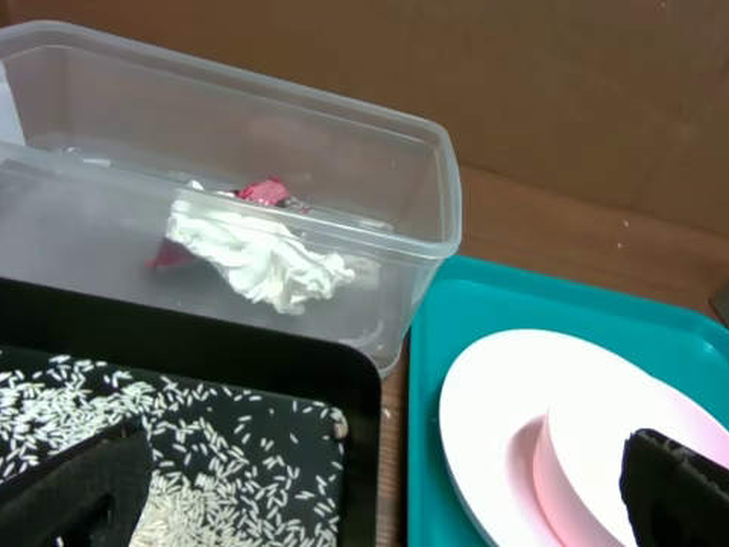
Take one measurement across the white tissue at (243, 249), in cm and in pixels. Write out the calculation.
True size: about 9.3 cm
Edge pixels: (172, 211), (330, 296)
Size in the image = sqrt((330 - 172)^2 + (296 - 211)^2) = 179 px
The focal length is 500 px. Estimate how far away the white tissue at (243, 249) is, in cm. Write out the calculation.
Distance = focal length * true size / size in the image = 500 * 9.3 / 179 = 26.0 cm
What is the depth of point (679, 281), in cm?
51.8
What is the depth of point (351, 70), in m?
0.561
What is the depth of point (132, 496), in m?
0.089
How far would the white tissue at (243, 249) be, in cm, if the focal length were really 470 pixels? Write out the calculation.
Distance = focal length * true size / size in the image = 470 * 9.3 / 179 = 24.4 cm
